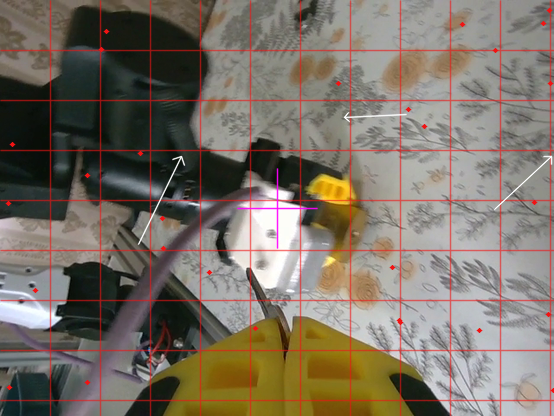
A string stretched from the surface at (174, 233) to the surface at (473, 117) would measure 449 millimetres.
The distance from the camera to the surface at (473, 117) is 250 millimetres.
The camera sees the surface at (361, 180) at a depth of 308 millimetres.
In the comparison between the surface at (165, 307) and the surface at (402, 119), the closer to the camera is the surface at (402, 119).
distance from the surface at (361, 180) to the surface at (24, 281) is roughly 372 millimetres
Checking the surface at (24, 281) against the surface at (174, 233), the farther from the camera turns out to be the surface at (174, 233).
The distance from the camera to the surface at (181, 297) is 480 millimetres.
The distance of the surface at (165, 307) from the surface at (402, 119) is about 393 millimetres.
